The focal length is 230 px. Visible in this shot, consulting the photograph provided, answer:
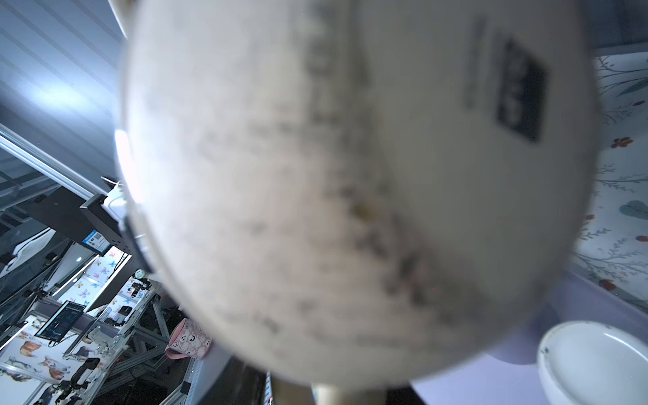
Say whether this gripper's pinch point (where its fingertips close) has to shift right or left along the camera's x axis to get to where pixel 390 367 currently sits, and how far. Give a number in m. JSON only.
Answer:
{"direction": "right", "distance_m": 0.018}

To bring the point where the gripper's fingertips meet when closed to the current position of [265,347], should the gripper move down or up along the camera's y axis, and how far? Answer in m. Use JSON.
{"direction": "up", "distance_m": 0.020}

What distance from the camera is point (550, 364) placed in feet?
0.489

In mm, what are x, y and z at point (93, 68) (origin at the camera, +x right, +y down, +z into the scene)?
(-561, -311, 580)

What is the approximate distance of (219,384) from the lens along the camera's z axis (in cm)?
6.0

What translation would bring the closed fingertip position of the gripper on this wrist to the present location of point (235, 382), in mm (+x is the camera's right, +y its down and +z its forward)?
(-20, -4, -34)

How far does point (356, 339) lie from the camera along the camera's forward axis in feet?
0.148

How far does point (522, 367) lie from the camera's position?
22.7cm

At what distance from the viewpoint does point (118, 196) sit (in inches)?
12.92

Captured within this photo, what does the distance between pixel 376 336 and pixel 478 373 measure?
0.307m

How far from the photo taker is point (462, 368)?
0.261 metres

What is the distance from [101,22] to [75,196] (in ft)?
1.604

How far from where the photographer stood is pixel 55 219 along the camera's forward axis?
726mm

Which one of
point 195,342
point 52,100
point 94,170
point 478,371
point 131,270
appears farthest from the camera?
point 131,270

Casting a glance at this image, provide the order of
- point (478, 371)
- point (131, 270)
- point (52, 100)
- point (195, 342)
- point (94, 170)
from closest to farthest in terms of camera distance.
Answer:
point (478, 371)
point (52, 100)
point (94, 170)
point (195, 342)
point (131, 270)

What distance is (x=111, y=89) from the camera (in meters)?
0.602

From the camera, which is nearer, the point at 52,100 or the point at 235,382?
the point at 235,382

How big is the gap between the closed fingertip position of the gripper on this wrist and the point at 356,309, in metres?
0.060

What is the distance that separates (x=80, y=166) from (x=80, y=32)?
0.335m

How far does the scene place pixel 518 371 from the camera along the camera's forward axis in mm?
228

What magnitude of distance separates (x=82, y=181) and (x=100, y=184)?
0.045 metres

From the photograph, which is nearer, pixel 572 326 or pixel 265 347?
pixel 265 347

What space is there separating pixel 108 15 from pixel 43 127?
0.345 metres

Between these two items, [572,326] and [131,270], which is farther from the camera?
[131,270]

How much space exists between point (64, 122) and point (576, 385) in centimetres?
101.3

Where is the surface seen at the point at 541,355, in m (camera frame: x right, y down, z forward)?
(0.158, 0.101, 0.156)

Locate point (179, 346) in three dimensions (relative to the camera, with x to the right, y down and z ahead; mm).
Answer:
(-430, 450, 734)
